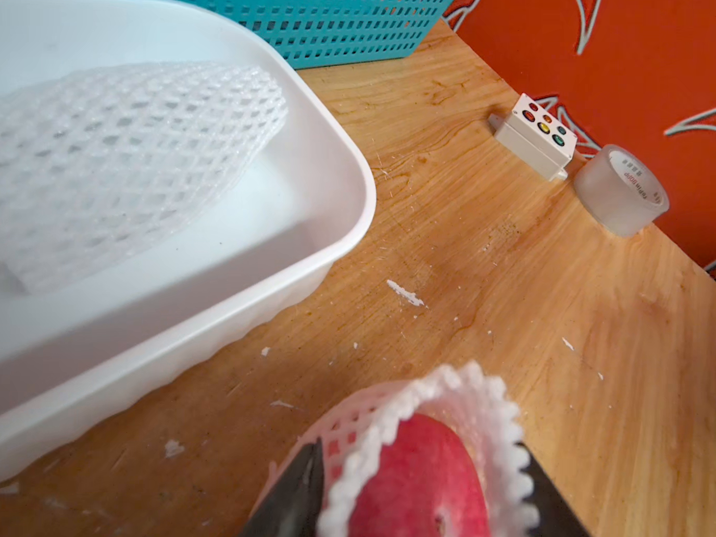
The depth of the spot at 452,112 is 37.3 cm.
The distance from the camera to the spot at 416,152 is 31.5 cm.
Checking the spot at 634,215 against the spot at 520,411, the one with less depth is the spot at 520,411.
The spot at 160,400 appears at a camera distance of 16.6 cm.
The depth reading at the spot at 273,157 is 23.3 cm.
